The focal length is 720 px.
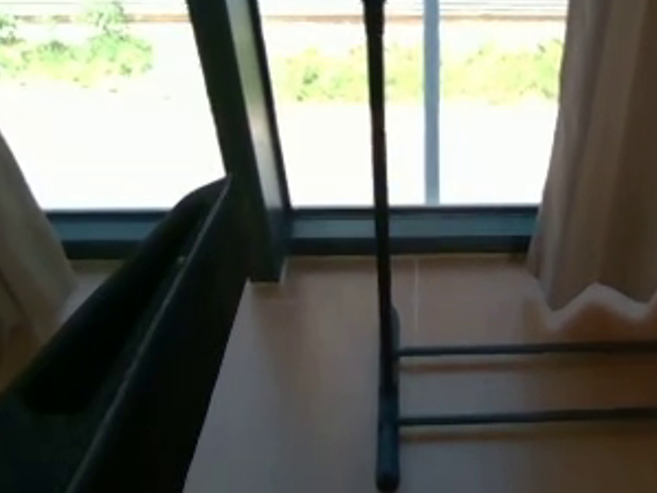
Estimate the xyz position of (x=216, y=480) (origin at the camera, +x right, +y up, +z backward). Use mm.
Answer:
(-194, -421, -1370)

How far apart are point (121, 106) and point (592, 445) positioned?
1.17m

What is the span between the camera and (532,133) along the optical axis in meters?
1.54

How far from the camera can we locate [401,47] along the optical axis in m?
1.44

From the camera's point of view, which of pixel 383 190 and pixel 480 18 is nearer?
pixel 383 190

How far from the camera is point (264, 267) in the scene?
65.00 inches

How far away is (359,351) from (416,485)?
0.33m

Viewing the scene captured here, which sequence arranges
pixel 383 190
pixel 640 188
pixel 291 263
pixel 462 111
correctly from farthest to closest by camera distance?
pixel 291 263 → pixel 462 111 → pixel 640 188 → pixel 383 190

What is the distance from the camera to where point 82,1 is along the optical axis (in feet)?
4.68

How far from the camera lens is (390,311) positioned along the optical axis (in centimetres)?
126.5

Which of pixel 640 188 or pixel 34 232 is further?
pixel 34 232

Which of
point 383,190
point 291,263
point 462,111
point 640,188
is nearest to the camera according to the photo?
point 383,190

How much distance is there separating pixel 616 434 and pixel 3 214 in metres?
1.23

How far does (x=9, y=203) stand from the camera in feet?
4.88

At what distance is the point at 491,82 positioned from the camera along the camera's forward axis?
146.7 centimetres

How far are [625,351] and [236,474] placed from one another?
2.640 feet

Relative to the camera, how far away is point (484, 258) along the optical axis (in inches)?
66.29

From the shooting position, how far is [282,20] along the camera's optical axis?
1.45 metres

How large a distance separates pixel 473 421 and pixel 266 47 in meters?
0.85

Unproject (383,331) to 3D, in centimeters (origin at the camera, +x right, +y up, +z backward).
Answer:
(10.1, -15.1, -130.5)

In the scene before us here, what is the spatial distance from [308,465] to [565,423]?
0.49 m

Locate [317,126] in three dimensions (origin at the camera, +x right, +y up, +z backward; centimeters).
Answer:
(-1.9, 26.3, -160.7)
